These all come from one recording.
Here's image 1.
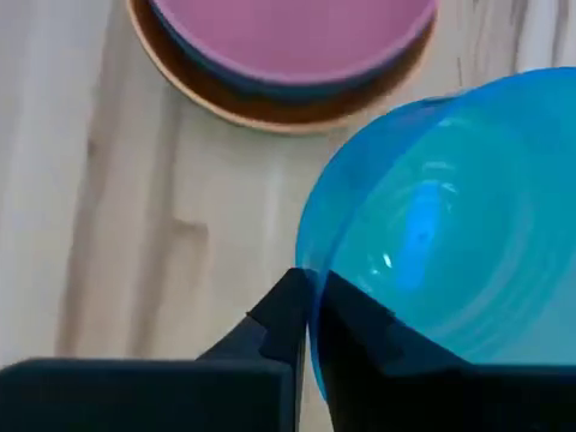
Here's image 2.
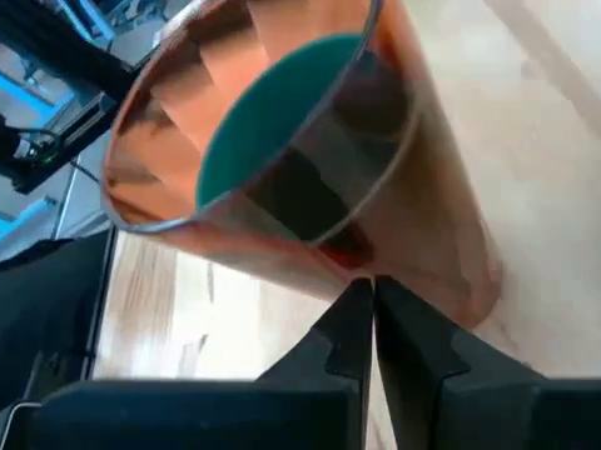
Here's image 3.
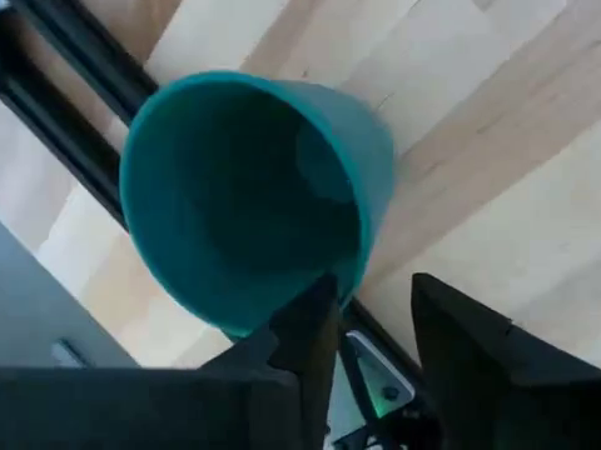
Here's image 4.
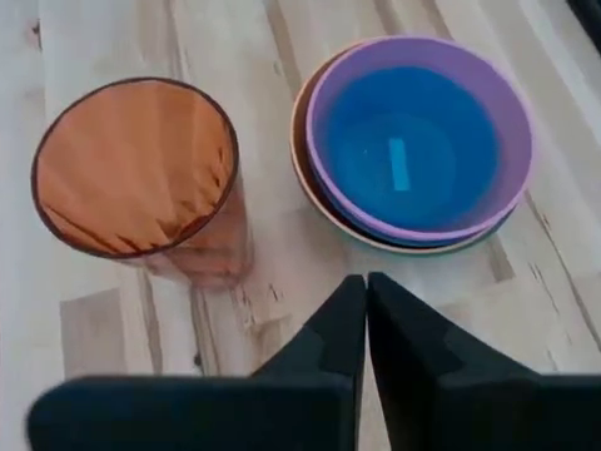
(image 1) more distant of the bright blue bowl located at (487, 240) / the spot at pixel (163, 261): spot at pixel (163, 261)
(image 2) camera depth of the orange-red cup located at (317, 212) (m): 0.09
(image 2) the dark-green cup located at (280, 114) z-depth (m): 0.13
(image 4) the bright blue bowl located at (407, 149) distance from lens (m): 0.32
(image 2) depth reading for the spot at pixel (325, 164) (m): 0.08
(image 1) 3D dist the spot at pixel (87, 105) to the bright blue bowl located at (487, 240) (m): 0.25
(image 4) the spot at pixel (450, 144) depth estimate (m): 0.31
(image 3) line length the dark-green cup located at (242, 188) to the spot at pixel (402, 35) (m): 0.10
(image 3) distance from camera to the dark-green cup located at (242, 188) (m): 0.18
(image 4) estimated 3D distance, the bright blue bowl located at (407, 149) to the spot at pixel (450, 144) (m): 0.03
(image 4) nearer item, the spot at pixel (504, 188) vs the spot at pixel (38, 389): spot at pixel (504, 188)
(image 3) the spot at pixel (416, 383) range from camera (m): 0.21
